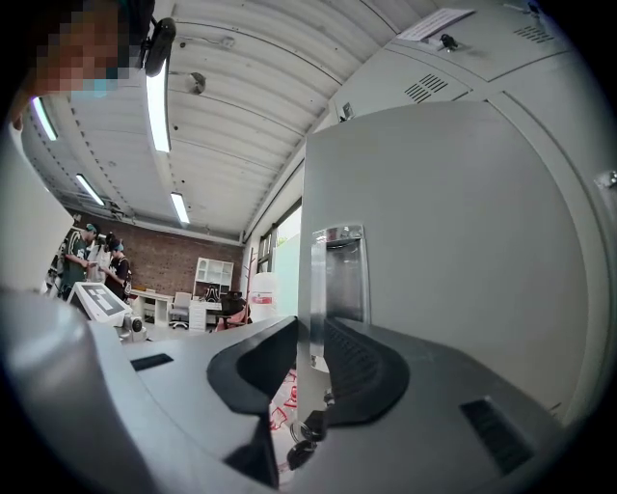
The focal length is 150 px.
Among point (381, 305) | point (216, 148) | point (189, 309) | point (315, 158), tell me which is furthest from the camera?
point (189, 309)

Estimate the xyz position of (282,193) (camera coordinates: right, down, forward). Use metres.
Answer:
(-0.406, -0.812, 2.135)

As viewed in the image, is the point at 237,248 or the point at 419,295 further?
the point at 237,248

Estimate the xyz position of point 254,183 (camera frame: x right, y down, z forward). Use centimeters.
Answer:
(-95.1, -109.4, 233.9)

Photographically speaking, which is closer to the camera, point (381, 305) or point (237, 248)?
point (381, 305)

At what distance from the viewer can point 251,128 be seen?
54.31 inches

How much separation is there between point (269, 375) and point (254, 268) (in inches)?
149.14

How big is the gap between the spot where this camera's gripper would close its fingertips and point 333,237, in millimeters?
65

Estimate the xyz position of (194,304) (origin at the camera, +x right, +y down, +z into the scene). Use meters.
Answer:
(-2.849, 1.436, 2.902)

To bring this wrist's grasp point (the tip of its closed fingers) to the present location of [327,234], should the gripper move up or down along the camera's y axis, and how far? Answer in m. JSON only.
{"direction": "up", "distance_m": 0.062}

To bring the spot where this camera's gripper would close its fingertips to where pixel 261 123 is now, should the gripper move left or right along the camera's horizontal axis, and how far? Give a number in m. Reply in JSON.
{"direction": "left", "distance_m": 0.542}

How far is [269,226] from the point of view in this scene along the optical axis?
10.729 feet

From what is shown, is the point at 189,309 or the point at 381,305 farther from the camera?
the point at 189,309

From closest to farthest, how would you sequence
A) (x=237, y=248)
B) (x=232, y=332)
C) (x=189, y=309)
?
(x=232, y=332) < (x=189, y=309) < (x=237, y=248)

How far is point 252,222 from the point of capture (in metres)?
3.436

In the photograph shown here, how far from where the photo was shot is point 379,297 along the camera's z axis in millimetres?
98

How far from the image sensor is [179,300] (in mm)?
3031

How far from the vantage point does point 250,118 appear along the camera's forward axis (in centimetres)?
124.8

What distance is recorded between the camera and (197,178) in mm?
2007

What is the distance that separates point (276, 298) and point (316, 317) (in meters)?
1.234

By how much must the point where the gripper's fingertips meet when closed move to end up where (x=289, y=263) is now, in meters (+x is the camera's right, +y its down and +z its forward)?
(-0.303, 0.222, 2.147)

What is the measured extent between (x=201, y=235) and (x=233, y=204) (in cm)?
180.4

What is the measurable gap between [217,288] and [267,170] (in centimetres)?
346.2

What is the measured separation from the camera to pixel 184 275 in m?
3.315

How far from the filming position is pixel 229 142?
1.506 meters

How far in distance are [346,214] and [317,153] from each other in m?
0.079

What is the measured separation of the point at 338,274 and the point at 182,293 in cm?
482.6
